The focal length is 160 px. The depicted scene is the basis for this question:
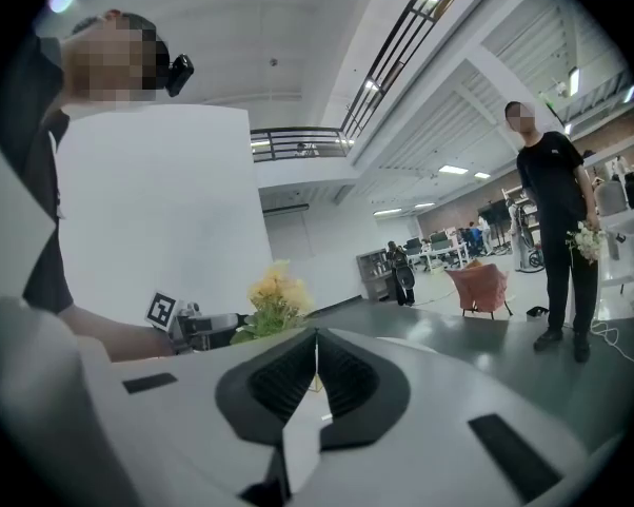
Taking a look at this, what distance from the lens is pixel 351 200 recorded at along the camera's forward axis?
407.7cm

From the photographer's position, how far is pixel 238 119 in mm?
713

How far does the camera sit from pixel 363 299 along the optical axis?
11.748 ft

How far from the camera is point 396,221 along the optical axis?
6053mm

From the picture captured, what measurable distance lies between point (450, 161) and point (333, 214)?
130.06 inches

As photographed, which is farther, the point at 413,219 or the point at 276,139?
the point at 413,219

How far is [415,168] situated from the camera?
3104 mm

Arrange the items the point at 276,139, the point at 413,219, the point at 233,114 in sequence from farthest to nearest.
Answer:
the point at 413,219
the point at 276,139
the point at 233,114

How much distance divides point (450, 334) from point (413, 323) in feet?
1.92

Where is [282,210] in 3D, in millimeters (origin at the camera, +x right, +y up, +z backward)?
(-648, 818, -2910)

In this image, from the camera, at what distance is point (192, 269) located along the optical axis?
1.767 feet

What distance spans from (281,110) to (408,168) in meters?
4.20

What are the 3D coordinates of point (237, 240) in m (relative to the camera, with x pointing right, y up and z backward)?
(-0.331, 0.052, -0.620)

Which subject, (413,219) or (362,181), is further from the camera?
(413,219)

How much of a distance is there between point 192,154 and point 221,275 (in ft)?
2.11

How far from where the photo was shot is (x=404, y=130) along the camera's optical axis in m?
1.54

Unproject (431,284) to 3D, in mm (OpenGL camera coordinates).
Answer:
(3112, -847, -3774)

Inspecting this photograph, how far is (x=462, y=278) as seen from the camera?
1427mm

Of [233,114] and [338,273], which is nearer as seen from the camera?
[233,114]

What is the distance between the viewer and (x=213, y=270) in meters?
0.57

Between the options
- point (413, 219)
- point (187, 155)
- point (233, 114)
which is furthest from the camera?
point (413, 219)

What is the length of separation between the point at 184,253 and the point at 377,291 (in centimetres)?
376.9

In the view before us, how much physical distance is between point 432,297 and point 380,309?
1352mm
